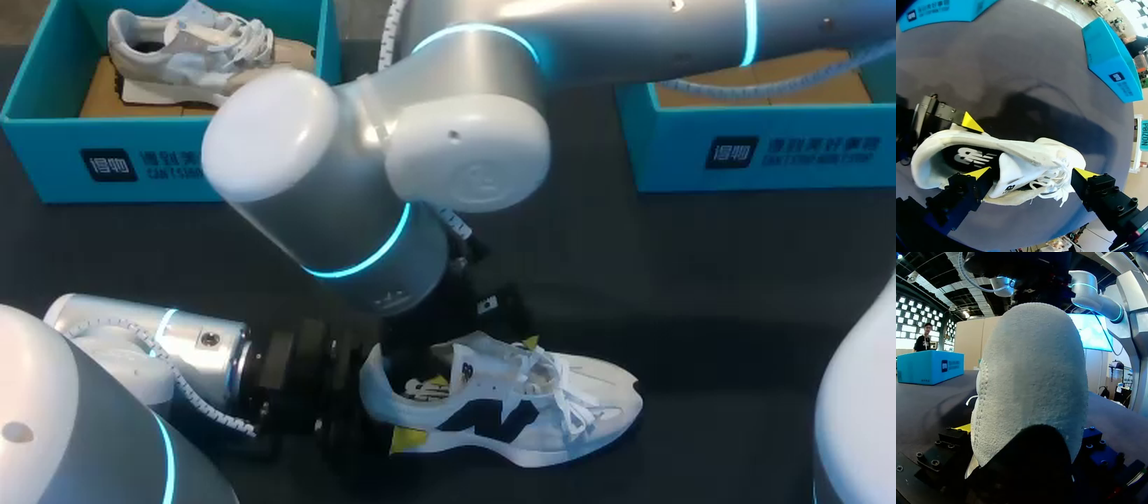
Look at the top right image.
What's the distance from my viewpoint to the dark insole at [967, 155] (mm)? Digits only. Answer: 137
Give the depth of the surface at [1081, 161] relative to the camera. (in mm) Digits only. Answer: 192
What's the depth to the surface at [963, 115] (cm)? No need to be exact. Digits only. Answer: 14
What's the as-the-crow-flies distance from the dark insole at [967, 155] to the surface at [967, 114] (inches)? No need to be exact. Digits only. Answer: 2
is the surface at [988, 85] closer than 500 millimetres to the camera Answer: yes
